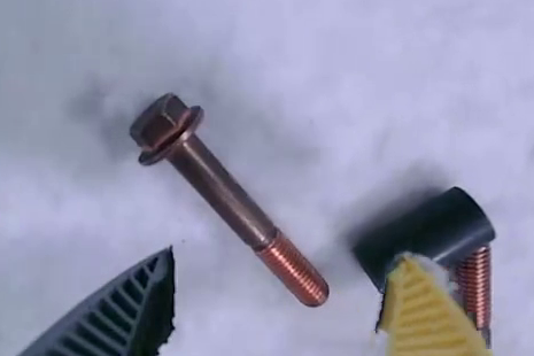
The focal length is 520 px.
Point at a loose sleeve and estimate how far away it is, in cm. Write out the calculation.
Position in the image: (427, 231)
Endpoints: (363, 269), (481, 208)
Size in the image = sqrt((481 - 363)**2 + (269 - 208)**2) = 133 px
Physical size ~ 3.3 cm
Distance from the camera = focal length * physical size / size in the image = 520 * 3.3 / 133 = 12.9 cm
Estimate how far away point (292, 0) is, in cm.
12.2
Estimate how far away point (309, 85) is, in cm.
13.0
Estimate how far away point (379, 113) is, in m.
0.133
